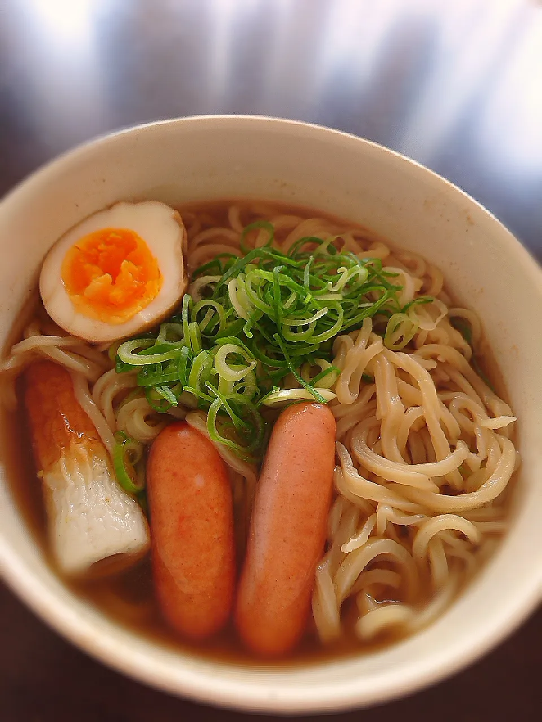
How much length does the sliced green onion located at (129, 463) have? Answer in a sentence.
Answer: Judging from the image, the sliced green onion located at (129, 463) is about 0.8 inches long.
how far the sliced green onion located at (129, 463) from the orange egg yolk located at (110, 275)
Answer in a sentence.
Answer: Taking depth into account, the sliced green onion located at (129, 463) and the orange egg yolk located at (110, 275) are 2.5 inches apart.
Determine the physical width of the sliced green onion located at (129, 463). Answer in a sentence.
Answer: To fit around the sliced green onion located at (129, 463), the fingers should spread 0.4 inches.
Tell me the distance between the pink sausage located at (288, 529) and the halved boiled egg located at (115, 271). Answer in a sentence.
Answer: Measured in 3D, the distance from the pink sausage located at (288, 529) to the halved boiled egg located at (115, 271) is 4.1 inches.
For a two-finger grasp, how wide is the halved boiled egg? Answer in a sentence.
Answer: A gripper closing on the halved boiled egg needs an opening of about 1.6 inches.
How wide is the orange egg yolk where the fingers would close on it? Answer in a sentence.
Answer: A gripper closing on the orange egg yolk needs an opening of about 1.3 inches.
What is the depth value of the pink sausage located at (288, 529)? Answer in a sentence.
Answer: From the viewpoint of this photo, the pink sausage located at (288, 529) is 9.8 inches away.
